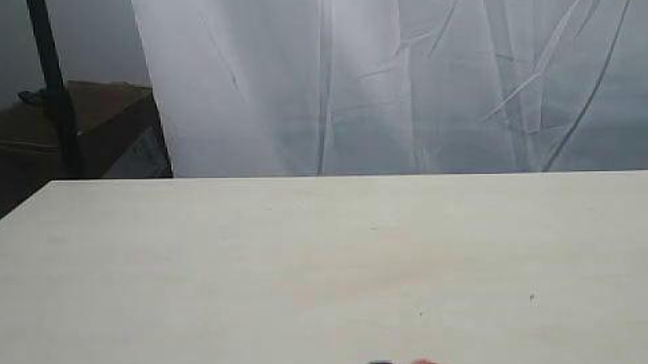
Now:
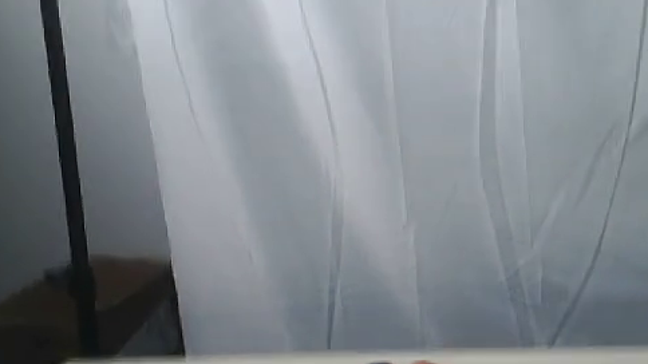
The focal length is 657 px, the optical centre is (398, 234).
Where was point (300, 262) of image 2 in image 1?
[288, 85]
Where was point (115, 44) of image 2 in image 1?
out of view
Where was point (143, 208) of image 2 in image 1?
[117, 25]
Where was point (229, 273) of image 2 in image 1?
[213, 96]
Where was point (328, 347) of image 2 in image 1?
[319, 172]
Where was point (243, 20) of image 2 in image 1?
out of view
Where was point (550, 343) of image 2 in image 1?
[547, 166]
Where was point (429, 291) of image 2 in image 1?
[423, 117]
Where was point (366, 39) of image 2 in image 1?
out of view
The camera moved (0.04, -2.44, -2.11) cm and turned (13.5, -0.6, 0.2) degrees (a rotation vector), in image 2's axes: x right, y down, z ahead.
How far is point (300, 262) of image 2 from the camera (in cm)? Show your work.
Same point in image 1: (288, 85)
Lens distortion: small
Without the rotation = (288, 85) rotated by (-13.5, 0.6, -0.2) degrees = (297, 243)
Shift in y = 243 - 262 = -19 px
Pixels from centre = 243 - 234 = 9 px
Depth = (focal length * move down - pixels from centre * move ahead) / shift = (657 * (-2.44) - 9 * (-2.11)) / (-19) = (-1603.08 - (-18.99)) / (-19) = -1584.09 / (-19) = 83.4 cm
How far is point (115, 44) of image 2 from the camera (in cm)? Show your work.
Same point in image 1: out of view, so can't triangulate
Depth by eye ≈ 87.5 cm
